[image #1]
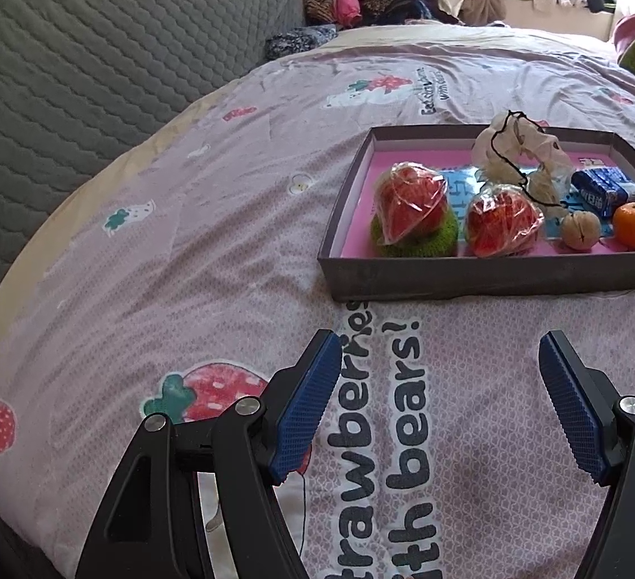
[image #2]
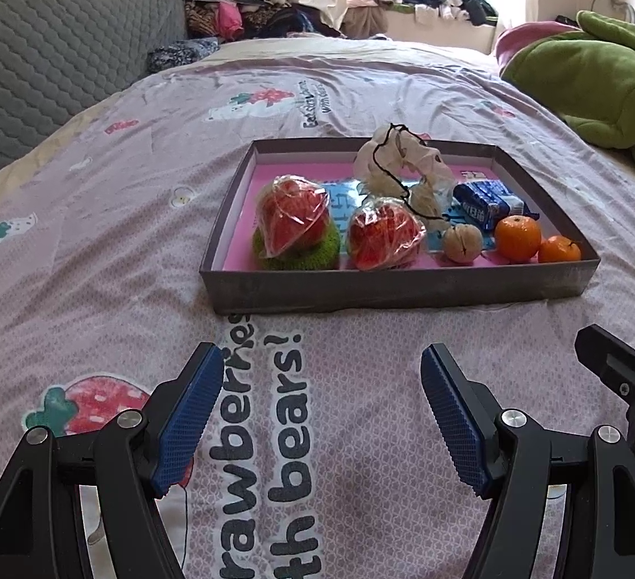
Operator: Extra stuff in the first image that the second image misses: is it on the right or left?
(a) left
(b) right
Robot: a
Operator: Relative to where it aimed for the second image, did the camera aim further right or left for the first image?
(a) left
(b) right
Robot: a
